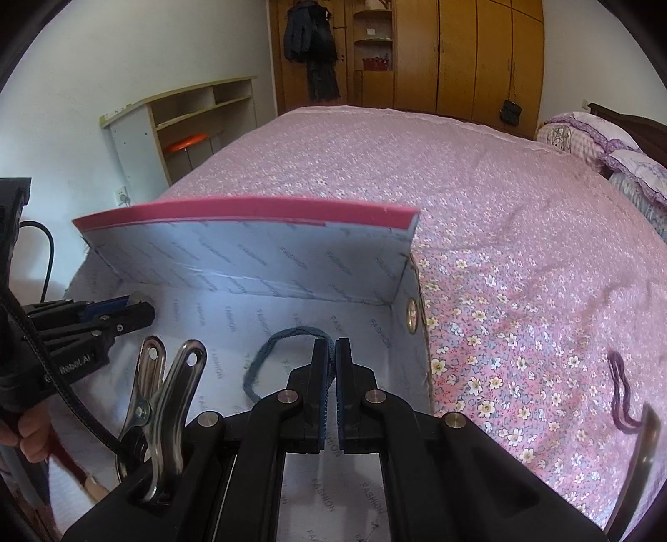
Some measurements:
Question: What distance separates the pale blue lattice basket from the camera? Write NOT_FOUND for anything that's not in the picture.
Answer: NOT_FOUND

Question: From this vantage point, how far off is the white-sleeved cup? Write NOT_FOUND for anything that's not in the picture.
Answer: NOT_FOUND

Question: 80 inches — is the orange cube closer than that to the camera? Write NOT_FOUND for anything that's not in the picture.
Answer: NOT_FOUND

